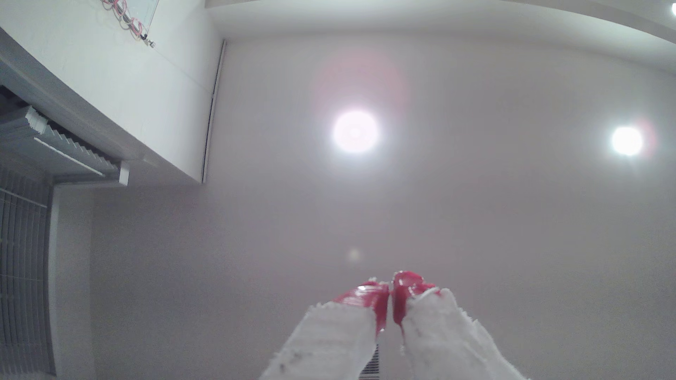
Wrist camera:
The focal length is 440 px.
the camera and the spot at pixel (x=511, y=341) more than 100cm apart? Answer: nope
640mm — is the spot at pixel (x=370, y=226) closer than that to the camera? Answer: nope
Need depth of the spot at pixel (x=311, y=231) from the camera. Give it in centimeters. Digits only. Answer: 80.0
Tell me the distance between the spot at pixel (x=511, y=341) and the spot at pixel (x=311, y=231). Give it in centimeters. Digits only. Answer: 43.1
